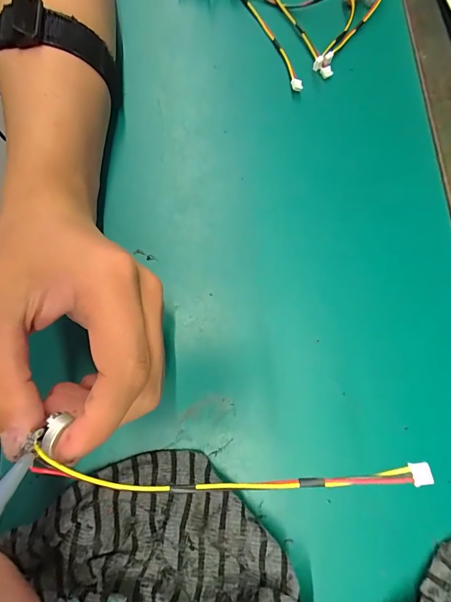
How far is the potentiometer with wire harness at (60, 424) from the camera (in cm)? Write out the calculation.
Edges: (33, 434), (426, 486)
Actual span ≈ 15.0 cm
Apparent span = √((426 - 33)² + (486 - 434)²) = 396 px
Focal length ≈ 330 px
Distance = focal length · actual span / apparent span = 330 · 15.0 / 396 = 12.5 cm
